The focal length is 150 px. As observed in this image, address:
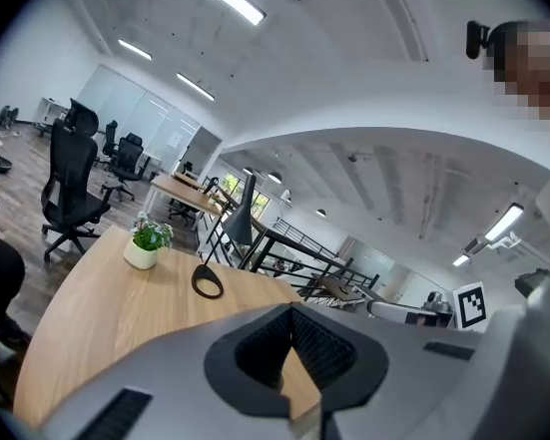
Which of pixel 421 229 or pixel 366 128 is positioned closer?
pixel 366 128

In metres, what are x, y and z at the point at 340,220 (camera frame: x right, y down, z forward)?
(2.866, -0.011, 6.189)

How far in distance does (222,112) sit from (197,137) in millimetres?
1196

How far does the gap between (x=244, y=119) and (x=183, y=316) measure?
5.60 meters

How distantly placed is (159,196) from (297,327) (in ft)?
14.83

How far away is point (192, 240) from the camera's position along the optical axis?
96.86 inches

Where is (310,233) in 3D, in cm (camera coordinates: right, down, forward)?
(164.5, 64.2, 674.1)

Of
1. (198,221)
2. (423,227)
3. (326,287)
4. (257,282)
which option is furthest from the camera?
(423,227)

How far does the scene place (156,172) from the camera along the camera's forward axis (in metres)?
4.09

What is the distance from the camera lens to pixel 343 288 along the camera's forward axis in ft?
7.23

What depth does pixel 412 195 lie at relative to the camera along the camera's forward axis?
9.372 ft

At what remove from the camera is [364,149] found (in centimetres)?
281.8

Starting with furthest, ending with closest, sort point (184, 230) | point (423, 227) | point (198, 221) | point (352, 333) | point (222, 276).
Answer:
point (423, 227), point (198, 221), point (184, 230), point (222, 276), point (352, 333)

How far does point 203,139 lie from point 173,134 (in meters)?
1.00

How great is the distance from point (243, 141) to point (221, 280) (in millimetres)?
3758

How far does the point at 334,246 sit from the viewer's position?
6.45 m

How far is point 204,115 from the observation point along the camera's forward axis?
4217 mm

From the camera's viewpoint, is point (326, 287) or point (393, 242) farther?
point (393, 242)

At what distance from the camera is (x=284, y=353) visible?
81 millimetres

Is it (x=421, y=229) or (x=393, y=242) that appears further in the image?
(x=393, y=242)

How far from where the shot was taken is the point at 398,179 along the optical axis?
110.47 inches

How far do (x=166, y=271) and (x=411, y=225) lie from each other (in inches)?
243.23

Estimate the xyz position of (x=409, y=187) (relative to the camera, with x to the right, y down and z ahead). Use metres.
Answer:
(3.132, -0.809, 2.725)
